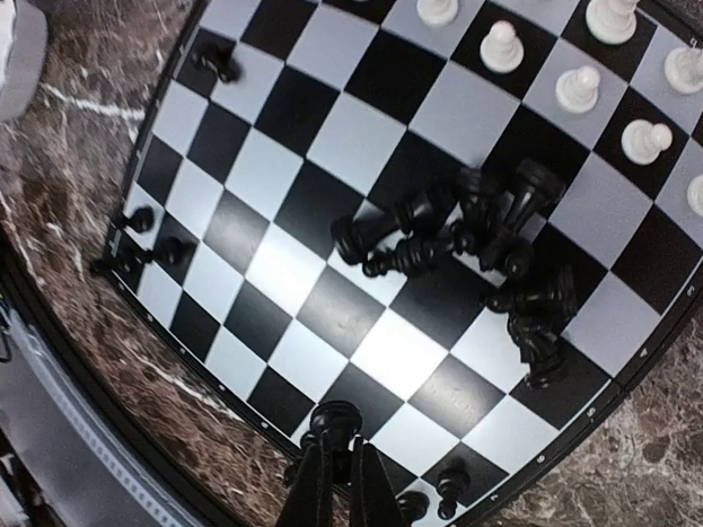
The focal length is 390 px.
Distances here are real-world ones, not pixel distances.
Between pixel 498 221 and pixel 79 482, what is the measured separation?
554 mm

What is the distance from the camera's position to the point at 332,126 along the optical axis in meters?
0.151

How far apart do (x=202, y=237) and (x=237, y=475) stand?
17.1 cm

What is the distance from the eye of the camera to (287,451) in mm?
193

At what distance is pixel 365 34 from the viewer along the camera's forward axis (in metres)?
0.139

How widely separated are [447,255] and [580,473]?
0.137 m

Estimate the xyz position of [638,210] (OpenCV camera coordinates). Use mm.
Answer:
(107, -20, 116)

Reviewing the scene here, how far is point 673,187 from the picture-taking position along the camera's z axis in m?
0.109

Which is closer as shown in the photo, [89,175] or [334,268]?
[334,268]

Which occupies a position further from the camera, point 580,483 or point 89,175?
point 89,175

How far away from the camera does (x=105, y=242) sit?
220mm

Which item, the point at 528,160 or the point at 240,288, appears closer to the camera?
the point at 528,160

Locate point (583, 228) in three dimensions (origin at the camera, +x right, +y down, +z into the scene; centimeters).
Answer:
(8.6, -1.3, 12.5)

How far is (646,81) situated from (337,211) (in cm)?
13.6

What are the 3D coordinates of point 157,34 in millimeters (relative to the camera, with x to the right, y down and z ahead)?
(-123, -147, 196)

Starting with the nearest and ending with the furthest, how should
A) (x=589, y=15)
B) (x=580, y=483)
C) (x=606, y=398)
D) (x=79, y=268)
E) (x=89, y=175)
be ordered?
1. (x=589, y=15)
2. (x=606, y=398)
3. (x=580, y=483)
4. (x=89, y=175)
5. (x=79, y=268)

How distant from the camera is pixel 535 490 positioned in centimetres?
16.5

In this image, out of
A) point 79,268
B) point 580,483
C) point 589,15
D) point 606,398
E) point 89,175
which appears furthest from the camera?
point 79,268

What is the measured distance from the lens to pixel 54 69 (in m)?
0.243

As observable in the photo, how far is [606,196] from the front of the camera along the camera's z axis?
0.120 metres

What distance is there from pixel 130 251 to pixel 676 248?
274 millimetres

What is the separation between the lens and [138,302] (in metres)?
0.214

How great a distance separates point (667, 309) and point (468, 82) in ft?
0.387
